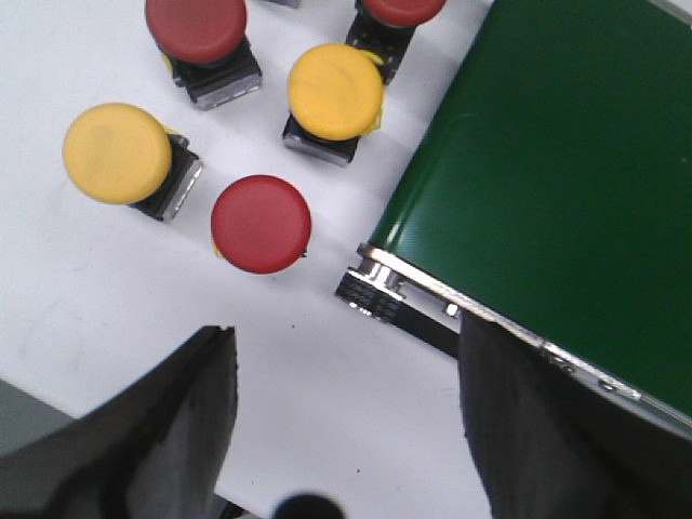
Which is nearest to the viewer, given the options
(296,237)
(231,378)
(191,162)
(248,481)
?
(231,378)

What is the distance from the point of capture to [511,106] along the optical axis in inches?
8.79

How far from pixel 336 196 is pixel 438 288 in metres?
0.091

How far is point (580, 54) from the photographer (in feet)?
0.749

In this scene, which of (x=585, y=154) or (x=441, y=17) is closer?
(x=585, y=154)

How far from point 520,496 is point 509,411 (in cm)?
1.3

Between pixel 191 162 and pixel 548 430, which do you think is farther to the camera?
pixel 191 162

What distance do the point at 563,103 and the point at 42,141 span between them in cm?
24.8

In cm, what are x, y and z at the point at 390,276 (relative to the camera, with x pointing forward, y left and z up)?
(21.4, -1.8, -1.6)

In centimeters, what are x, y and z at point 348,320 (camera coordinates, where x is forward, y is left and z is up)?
(28.2, -0.1, -4.4)

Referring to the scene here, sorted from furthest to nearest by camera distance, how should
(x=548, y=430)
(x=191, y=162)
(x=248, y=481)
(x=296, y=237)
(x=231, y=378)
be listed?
(x=248, y=481) → (x=191, y=162) → (x=296, y=237) → (x=231, y=378) → (x=548, y=430)

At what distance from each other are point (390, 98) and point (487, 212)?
0.099m

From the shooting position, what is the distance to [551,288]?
0.726 ft

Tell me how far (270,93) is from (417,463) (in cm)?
21.0

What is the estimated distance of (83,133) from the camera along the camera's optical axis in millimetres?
200

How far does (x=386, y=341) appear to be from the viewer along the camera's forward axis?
0.932ft

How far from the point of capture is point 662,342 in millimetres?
226

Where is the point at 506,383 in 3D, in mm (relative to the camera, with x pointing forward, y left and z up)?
(93, -28, -25)

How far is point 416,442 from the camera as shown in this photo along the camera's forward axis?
0.284m

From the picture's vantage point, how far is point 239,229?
20.5 centimetres

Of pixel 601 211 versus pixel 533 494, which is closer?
pixel 533 494

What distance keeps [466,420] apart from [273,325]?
17.1cm

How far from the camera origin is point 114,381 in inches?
10.57
